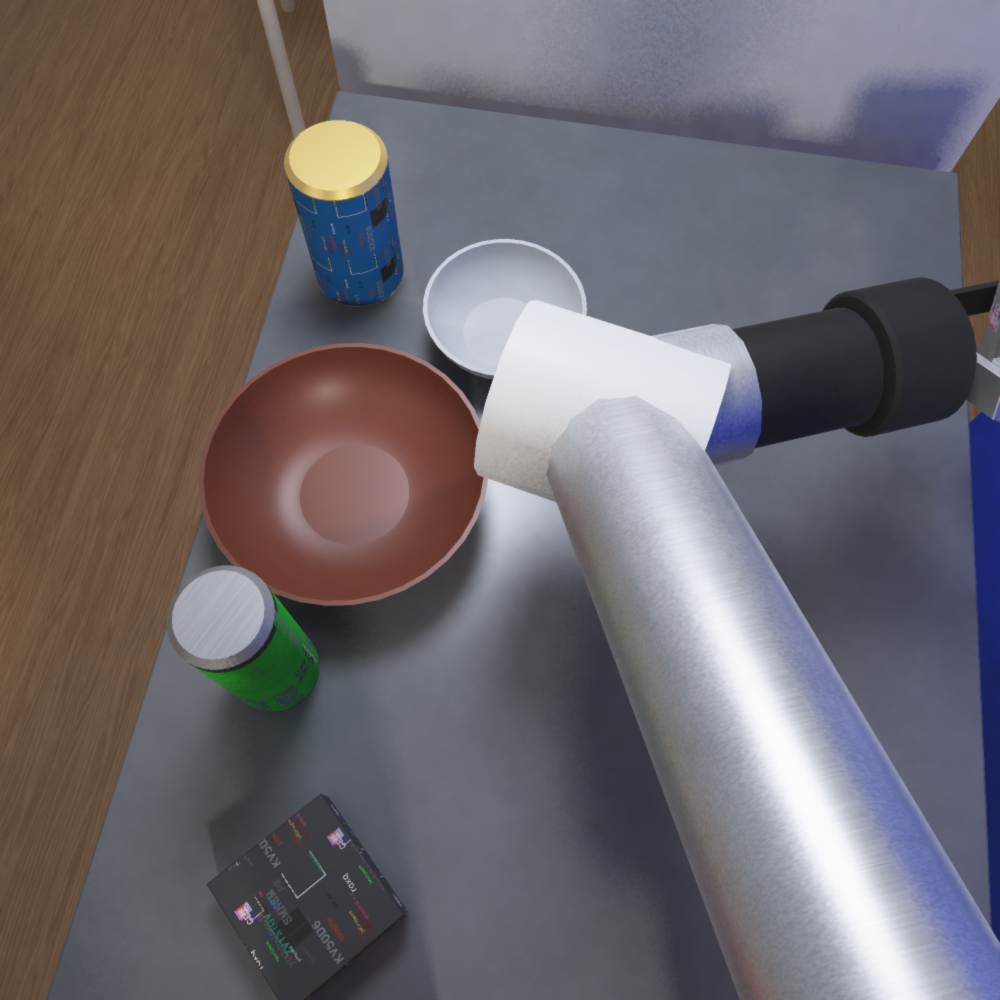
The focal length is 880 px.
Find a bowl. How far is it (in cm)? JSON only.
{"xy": [342, 474], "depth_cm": 60.6}
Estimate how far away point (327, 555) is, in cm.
58.3
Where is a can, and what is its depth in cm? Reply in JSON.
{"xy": [243, 638], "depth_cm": 43.0}
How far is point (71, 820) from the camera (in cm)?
131.1
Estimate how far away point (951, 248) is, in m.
0.690
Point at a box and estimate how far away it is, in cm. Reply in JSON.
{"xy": [307, 900], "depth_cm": 48.2}
